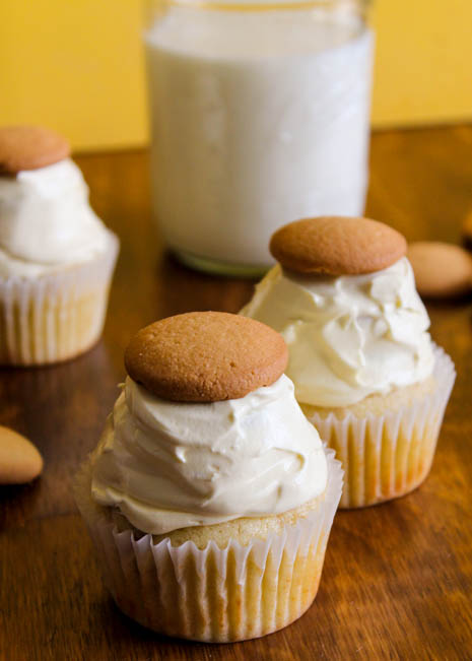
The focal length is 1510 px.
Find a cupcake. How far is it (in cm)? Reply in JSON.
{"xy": [209, 482], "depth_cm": 36.7}
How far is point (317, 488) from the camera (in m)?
0.386
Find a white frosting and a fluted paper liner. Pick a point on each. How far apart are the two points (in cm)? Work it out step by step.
White frosting: pixel (207, 458), depth ≈ 36.8 cm
Fluted paper liner: pixel (214, 573), depth ≈ 38.1 cm
Offset across the image ≈ 3.0 cm
Depth offset = 38.1 − 36.8 = 1.3 cm
Total distance = √(offset across the image² + depth offset²) = √(3.0² + 1.3²) = 3.3 cm
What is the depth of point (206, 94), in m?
0.562
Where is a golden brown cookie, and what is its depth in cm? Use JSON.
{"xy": [206, 356], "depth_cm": 37.2}
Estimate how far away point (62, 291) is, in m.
0.526
